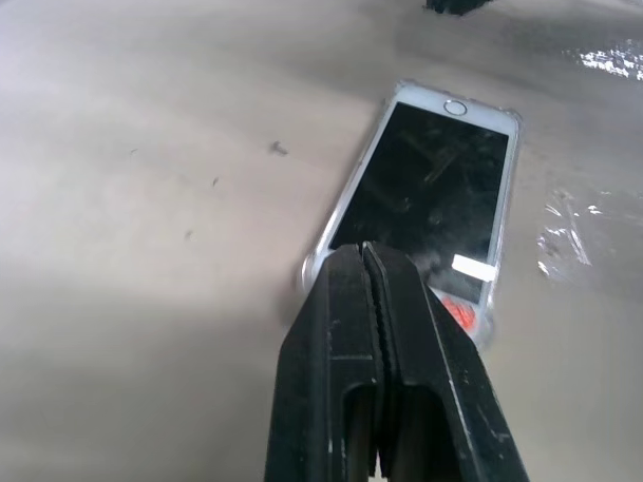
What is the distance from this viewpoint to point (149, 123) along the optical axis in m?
0.16

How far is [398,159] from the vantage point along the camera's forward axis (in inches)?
6.43

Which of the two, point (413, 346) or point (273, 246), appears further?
point (273, 246)

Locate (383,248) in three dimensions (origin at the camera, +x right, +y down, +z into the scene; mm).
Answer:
(13, 2, 86)

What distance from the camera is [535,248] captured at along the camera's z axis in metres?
0.14

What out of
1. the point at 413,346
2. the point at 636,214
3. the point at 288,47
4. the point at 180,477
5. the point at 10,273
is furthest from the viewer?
the point at 288,47

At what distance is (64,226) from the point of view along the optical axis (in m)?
0.13

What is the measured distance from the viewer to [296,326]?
2.72 inches

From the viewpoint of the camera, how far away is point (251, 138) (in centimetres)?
16.5

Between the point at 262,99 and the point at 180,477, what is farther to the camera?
the point at 262,99

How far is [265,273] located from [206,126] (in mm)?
74

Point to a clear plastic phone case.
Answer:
(316, 265)

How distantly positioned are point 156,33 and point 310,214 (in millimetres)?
135

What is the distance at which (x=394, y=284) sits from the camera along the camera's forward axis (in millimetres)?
73

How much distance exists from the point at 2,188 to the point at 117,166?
0.04 metres

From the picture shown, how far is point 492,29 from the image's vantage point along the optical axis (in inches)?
9.29

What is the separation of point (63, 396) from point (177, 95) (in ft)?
0.41

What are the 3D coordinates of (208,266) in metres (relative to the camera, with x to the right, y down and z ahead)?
(-0.034, 0.008, 0.127)
